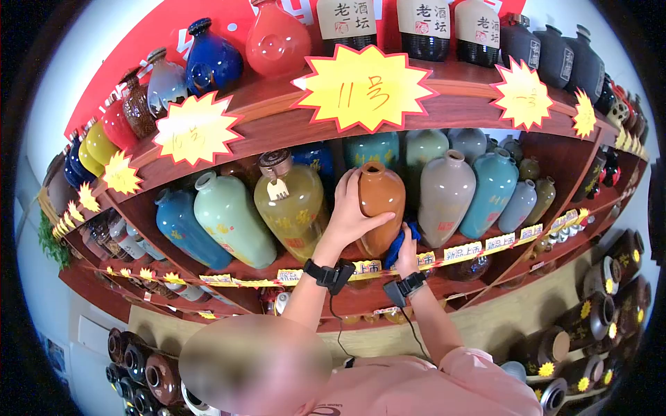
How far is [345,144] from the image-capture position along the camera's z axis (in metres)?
0.50

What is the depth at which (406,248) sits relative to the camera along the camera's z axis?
0.46 metres

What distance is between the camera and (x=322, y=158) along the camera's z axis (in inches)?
19.66

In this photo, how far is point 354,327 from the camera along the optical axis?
51.13 inches

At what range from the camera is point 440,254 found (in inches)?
21.87

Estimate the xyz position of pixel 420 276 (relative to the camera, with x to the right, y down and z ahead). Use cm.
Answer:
(17.7, 14.4, 43.7)

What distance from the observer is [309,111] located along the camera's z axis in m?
0.22

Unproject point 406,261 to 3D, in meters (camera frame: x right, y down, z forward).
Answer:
(0.147, 0.111, 0.460)

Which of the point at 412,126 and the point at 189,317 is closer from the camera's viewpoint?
the point at 412,126

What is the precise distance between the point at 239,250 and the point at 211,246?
0.11m

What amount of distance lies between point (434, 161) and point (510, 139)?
1.532ft

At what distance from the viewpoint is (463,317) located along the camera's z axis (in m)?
1.29

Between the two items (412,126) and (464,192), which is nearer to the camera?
(412,126)

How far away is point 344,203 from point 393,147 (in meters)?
0.21

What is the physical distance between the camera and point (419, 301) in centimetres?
41.2

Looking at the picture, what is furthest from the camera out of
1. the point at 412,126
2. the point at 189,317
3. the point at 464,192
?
the point at 189,317

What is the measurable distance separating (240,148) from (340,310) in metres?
1.03

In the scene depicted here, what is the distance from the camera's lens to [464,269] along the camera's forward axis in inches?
31.39

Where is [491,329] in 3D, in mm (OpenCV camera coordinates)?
(1210, 944, 1195)

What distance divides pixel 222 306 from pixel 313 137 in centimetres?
113.2

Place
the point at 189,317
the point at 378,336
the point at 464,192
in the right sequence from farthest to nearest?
the point at 189,317 > the point at 378,336 > the point at 464,192

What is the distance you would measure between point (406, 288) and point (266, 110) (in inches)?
17.29

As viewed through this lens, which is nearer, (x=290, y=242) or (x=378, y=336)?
(x=290, y=242)
